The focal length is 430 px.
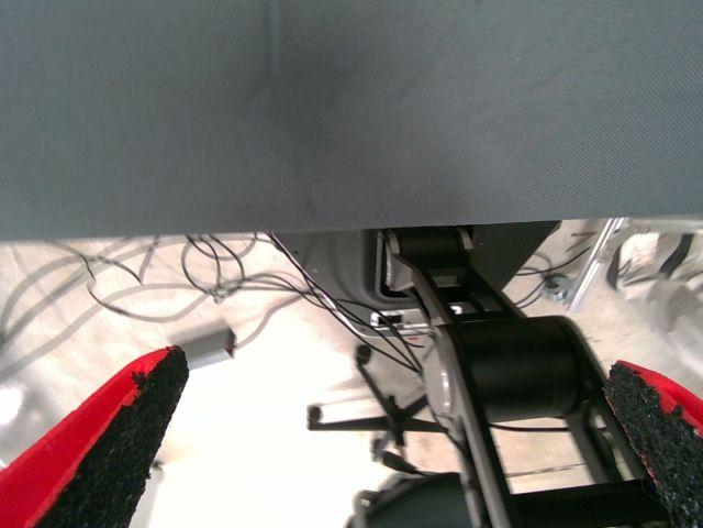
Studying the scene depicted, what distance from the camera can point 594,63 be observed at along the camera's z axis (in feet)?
0.513

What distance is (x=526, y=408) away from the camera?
0.479 meters

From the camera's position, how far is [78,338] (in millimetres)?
1335

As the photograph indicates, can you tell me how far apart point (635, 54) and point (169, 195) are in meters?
0.184

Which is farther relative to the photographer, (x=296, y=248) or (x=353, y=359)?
(x=353, y=359)

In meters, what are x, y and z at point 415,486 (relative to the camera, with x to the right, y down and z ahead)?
(0.152, 0.580, 1.131)

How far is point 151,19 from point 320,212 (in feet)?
0.286

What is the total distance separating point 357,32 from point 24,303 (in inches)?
57.94

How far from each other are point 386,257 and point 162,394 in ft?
2.584

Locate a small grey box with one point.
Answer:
[210,349]

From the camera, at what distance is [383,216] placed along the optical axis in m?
0.184

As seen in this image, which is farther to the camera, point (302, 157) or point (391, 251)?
point (391, 251)

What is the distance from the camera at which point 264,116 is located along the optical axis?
15.3 centimetres

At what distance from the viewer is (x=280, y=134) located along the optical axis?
0.158 meters

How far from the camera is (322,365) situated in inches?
60.01

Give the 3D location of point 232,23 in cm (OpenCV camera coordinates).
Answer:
(-4.0, -7.8, 13.5)

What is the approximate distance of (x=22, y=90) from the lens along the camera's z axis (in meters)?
0.139

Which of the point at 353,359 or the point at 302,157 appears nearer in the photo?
the point at 302,157
